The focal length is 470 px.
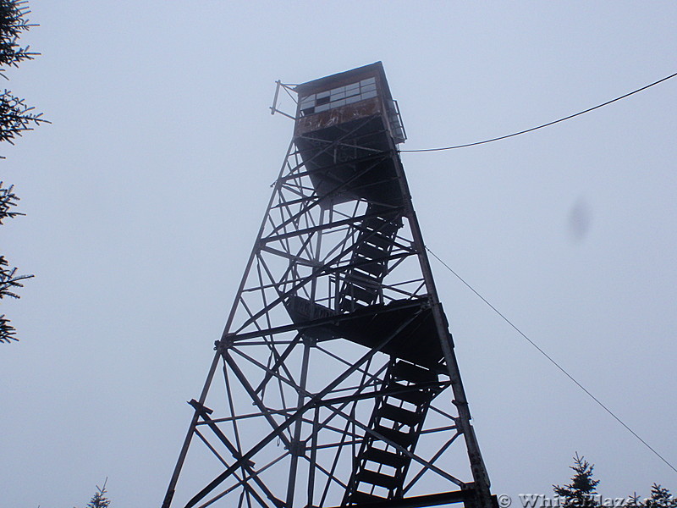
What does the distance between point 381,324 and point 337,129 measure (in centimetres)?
600

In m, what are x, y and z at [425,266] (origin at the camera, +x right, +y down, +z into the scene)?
(1.39, 0.20, 7.55)

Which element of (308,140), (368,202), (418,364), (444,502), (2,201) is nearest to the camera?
(444,502)

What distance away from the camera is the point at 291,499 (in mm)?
7227

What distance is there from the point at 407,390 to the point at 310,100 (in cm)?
926

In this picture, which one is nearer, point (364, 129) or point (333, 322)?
point (333, 322)

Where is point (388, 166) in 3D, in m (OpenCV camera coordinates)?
(1.16, -2.02, 10.86)

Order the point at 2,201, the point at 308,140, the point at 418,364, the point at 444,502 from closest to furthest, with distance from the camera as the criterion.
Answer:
the point at 444,502, the point at 2,201, the point at 418,364, the point at 308,140

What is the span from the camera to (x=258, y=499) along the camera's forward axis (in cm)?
688

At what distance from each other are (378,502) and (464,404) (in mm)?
1528

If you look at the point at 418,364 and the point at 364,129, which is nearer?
the point at 418,364

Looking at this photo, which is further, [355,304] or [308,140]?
[308,140]

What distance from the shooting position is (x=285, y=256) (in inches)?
375

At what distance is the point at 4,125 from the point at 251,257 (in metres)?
4.37

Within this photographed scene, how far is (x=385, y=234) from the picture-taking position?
10469 millimetres

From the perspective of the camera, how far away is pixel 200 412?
22.4 ft

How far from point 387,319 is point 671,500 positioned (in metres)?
20.9

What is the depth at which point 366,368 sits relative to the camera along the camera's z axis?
8.67 m

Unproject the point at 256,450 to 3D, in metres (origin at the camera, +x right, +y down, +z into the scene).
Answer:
(-1.09, 2.62, 6.27)

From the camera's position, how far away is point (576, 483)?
21.3 m

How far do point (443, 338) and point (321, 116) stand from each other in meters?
7.73

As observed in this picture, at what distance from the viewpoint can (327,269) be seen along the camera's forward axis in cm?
841

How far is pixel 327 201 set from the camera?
12078mm
